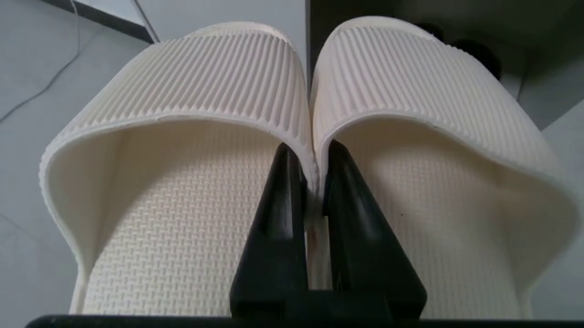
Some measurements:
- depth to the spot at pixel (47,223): 0.827m
